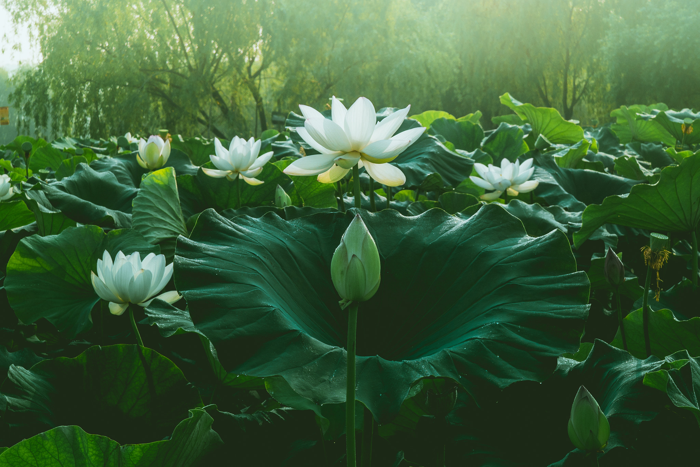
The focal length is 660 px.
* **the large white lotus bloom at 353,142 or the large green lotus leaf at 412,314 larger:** the large green lotus leaf
